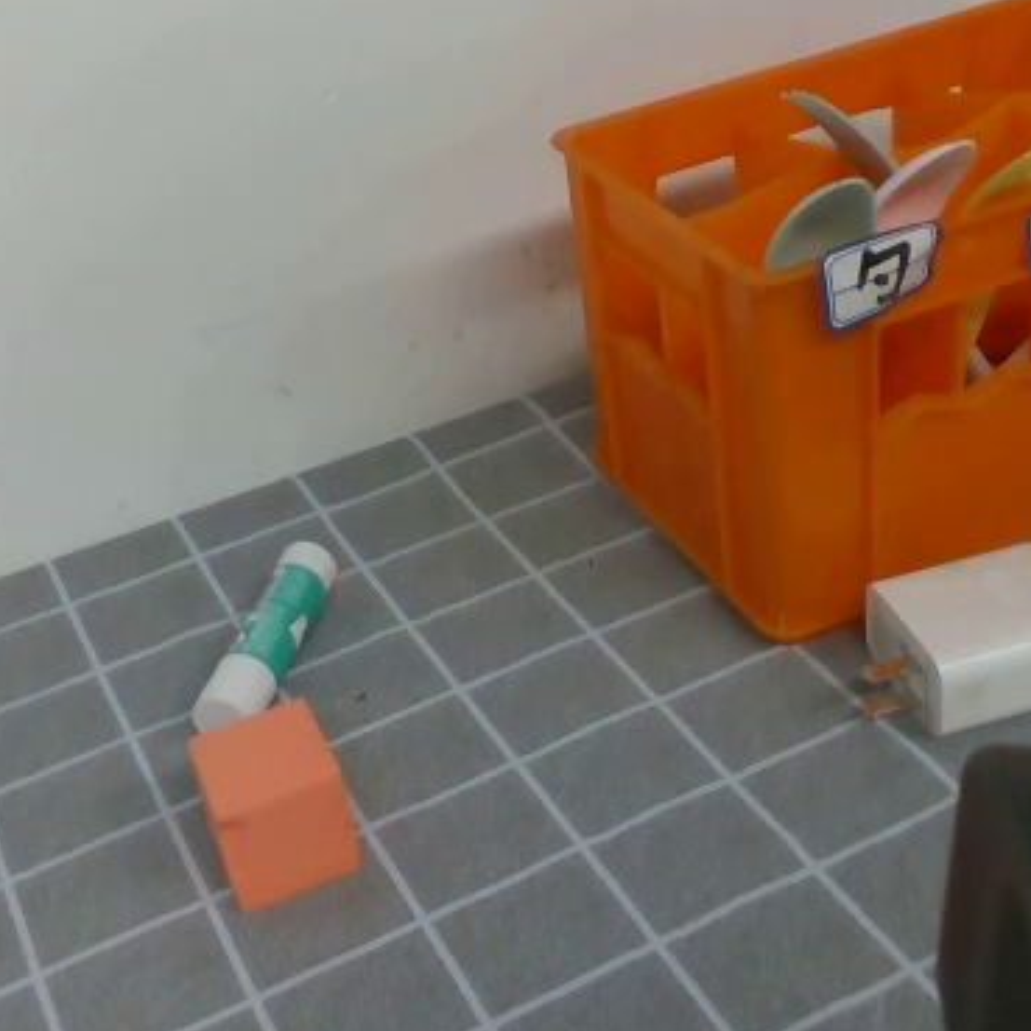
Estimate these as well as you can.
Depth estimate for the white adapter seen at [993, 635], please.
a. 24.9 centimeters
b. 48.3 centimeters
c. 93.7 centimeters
b.
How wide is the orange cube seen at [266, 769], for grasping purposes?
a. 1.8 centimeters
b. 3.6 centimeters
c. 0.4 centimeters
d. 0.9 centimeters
b.
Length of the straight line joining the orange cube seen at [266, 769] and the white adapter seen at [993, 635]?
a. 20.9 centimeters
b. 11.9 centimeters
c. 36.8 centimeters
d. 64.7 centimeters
a.
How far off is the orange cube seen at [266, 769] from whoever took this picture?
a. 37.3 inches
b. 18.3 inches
b.
